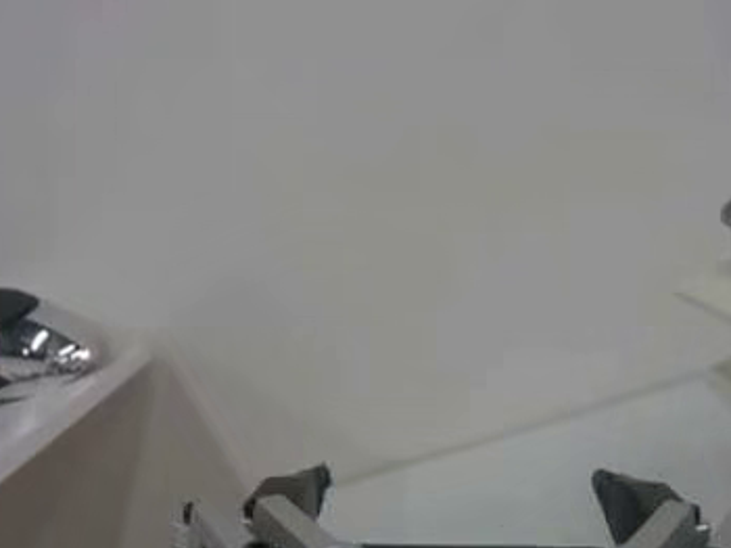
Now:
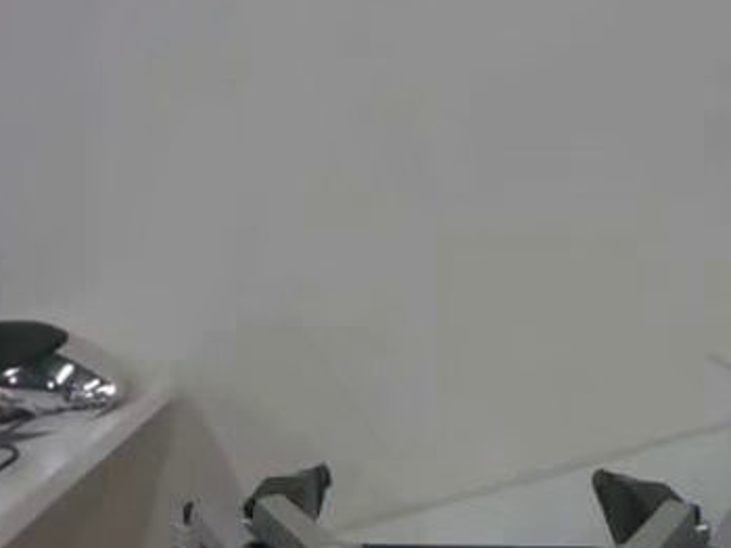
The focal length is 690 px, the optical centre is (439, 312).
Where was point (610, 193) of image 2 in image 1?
[584, 145]
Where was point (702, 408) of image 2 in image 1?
[679, 359]
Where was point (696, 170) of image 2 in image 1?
[670, 120]
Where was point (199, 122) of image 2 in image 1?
[165, 80]
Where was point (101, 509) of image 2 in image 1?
[82, 475]
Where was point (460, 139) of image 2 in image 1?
[431, 92]
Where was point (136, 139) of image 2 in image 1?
[101, 98]
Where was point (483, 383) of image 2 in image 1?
[461, 339]
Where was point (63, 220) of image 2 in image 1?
[30, 184]
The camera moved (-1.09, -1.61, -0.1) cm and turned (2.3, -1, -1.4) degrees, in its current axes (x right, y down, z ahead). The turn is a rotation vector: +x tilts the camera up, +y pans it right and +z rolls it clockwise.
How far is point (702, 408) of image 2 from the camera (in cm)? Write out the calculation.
Match in image 1: (679, 359)
Lens distortion: small
Without the rotation = (679, 359) rotated by (-2.3, 1, 1.4) degrees = (692, 393)
Parallax in y = 393 - 408 = -15 px
Pixels from centre = 393 - 312 = 81 px
Depth = (focal length * move down - pixels from centre * move ahead) / parallax = (690 * (-1.61) - 81 * (-0.1)) / (-15) = (-1110.9 - (-8.1)) / (-15) = -1102.8 / (-15) = 73.5 cm
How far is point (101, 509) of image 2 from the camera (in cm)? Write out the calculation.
Match in image 1: (82, 475)
Lens distortion: small
Without the rotation = (82, 475) rotated by (-2.3, 1, 1.4) degrees = (89, 494)
Parallax in y = 494 - 509 = -15 px
Pixels from centre = 494 - 312 = 182 px
Depth = (focal length * move down - pixels from centre * move ahead) / parallax = (690 * (-1.61) - 182 * (-0.1)) / (-15) = (-1110.9 - (-18.2)) / (-15) = -1092.7 / (-15) = 72.8 cm
